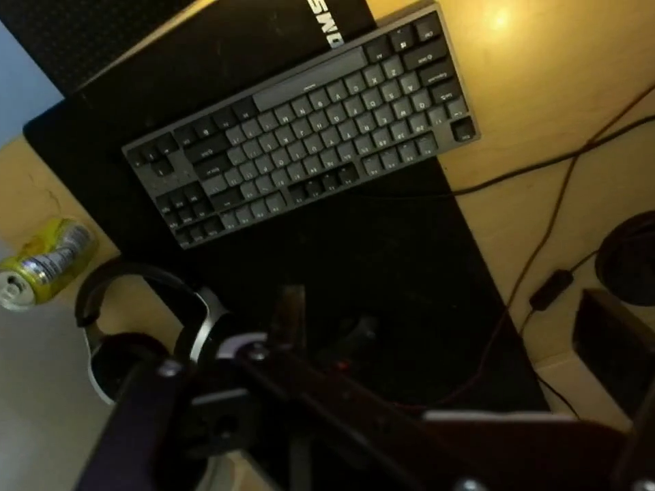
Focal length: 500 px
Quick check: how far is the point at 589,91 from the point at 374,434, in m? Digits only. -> 0.504
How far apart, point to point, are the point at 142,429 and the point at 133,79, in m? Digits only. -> 0.509
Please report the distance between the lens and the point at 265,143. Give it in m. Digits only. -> 0.519
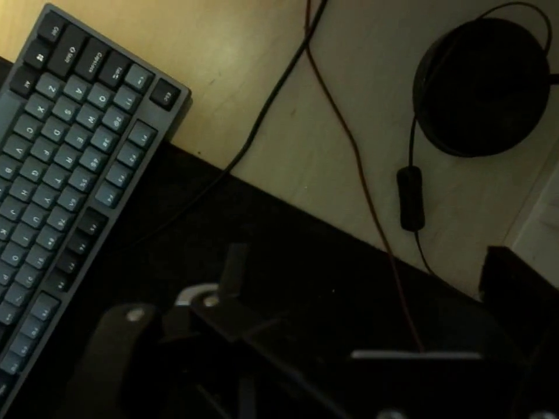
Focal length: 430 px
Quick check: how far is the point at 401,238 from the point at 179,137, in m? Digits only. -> 0.227
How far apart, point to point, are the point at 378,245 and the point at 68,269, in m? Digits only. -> 0.273
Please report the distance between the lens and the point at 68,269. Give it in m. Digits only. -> 0.353
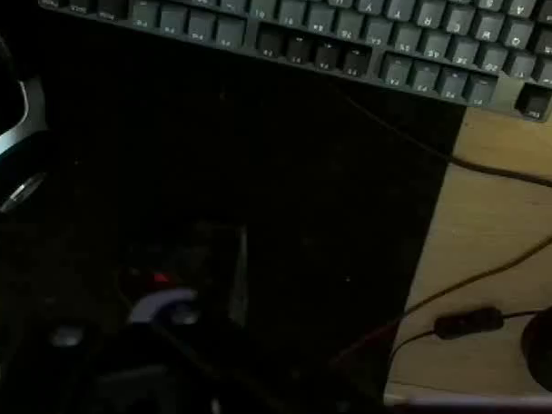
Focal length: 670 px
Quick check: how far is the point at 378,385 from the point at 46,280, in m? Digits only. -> 0.345
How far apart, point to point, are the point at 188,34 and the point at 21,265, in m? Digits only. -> 0.328
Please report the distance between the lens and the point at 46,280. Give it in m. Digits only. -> 0.666
